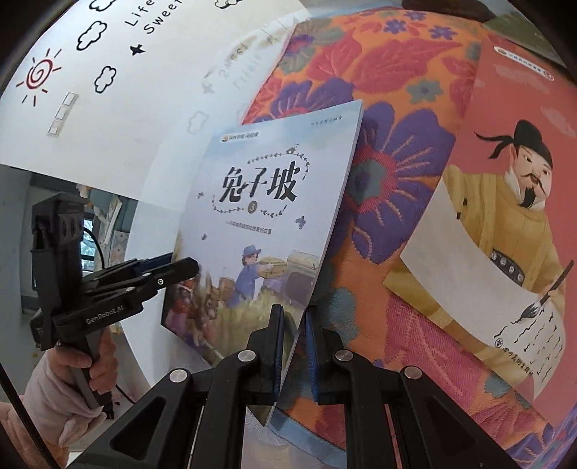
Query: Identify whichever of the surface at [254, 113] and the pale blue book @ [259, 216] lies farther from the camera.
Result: surface at [254, 113]
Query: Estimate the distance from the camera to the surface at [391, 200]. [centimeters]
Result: 10.8
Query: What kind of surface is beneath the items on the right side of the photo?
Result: An orange floral cloth
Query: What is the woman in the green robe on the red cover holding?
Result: The figure on the red cover is a bearded man in a yellow robe, and he is holding a brush.
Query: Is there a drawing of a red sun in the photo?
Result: Yes, at the upper left
